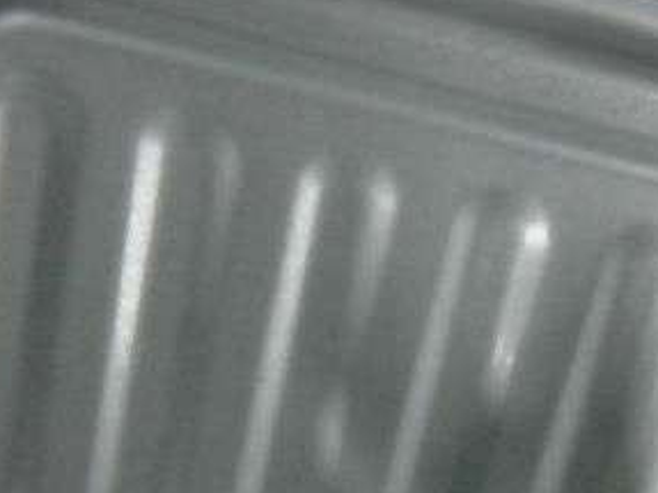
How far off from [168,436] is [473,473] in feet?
0.140

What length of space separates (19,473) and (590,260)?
8.5 cm

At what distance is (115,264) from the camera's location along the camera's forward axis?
145 mm

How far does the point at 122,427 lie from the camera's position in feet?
0.493

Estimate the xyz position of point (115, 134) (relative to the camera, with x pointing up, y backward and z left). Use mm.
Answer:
(14, -141, 27)

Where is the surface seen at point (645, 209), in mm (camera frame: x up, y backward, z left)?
(5, -135, -41)

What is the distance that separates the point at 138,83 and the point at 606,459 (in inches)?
3.12

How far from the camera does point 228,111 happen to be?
139mm

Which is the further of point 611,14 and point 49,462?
point 49,462

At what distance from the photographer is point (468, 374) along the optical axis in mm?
143

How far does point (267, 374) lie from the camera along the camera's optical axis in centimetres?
14.6

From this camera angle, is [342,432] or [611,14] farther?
[342,432]

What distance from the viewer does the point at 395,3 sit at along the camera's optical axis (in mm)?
131

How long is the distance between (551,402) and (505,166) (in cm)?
3.3

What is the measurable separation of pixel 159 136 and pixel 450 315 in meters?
0.044

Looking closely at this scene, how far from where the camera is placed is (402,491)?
0.485ft

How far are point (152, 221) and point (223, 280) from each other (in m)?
0.012

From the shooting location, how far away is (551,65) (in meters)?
0.132

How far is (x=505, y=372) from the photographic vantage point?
0.142 metres

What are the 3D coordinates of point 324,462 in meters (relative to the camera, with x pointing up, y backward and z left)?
(-0.030, -0.148, 0.001)
